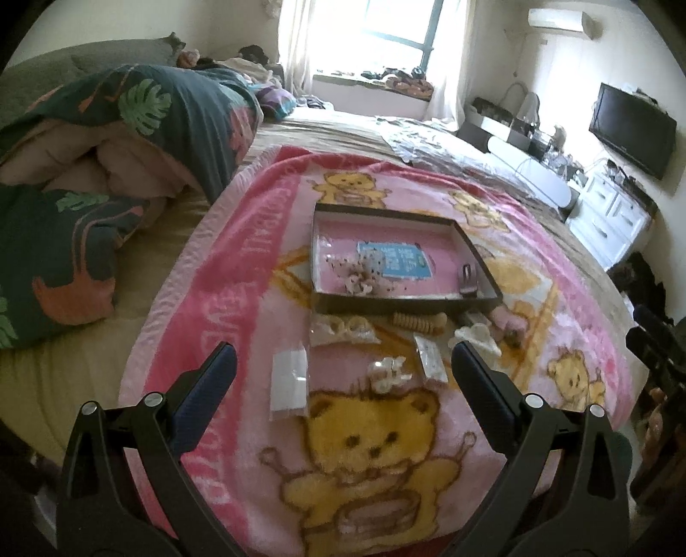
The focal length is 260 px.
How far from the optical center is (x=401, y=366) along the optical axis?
0.295 metres

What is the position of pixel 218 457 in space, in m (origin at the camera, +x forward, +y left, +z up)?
(0.185, 0.119, -0.176)

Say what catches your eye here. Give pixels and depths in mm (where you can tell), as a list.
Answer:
- blue card (392, 259)
- shallow dark-rimmed box (407, 302): 336 mm
- pink bear blanket (368, 437): 223 mm
- wall TV (630, 128)
- dark clip (467, 278): 411 mm

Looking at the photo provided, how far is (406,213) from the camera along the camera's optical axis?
1.664 feet

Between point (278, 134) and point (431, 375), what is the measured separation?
3.315 ft

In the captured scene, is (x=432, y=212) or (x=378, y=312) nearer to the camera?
(x=378, y=312)

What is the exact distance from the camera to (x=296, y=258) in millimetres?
414

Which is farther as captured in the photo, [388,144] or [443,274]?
[388,144]

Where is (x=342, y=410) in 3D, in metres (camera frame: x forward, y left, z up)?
(0.242, 0.000, -0.139)

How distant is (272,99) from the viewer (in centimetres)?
106.8

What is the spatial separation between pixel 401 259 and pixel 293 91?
2484 mm

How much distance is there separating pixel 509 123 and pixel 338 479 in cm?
315.5

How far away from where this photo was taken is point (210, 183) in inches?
16.70

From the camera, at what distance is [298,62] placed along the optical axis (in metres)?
1.943

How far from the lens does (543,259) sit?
0.558 metres

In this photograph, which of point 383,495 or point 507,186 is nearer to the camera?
point 383,495

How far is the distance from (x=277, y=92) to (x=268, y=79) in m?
0.864

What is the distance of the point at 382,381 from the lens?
261mm
